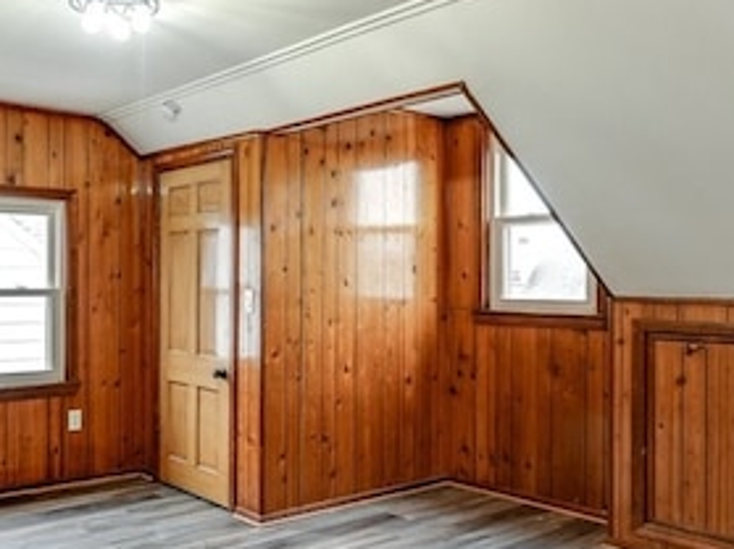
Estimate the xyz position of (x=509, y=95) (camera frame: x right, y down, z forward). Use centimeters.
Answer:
(53, -69, 337)

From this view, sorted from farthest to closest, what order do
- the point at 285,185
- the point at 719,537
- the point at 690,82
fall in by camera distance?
the point at 285,185, the point at 719,537, the point at 690,82

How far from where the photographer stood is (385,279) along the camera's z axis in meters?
5.15

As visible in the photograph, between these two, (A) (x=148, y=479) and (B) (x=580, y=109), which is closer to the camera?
(B) (x=580, y=109)

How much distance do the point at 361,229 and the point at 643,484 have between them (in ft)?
6.66

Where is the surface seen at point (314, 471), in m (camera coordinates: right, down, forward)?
(-0.31, 1.12, 4.69)

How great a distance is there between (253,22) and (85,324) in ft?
8.11

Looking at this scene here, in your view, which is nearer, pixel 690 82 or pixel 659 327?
pixel 690 82

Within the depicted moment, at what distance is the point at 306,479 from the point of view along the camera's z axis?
4.64 metres

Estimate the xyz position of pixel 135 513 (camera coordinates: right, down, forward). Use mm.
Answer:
(-1283, 1321, 4428)

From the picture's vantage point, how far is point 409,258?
5305 millimetres

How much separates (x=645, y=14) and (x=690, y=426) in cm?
203

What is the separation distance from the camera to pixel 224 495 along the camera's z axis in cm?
461

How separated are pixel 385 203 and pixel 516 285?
946 millimetres

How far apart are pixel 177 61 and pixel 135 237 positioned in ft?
5.48

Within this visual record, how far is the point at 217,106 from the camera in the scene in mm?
4441

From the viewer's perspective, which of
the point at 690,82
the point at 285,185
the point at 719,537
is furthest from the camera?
the point at 285,185

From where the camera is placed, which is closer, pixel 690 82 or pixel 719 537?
pixel 690 82

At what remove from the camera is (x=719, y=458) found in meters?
3.92

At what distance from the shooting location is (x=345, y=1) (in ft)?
10.3

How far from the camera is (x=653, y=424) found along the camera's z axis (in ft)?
13.6

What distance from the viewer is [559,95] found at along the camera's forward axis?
10.6 ft

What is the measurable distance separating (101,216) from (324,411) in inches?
73.6
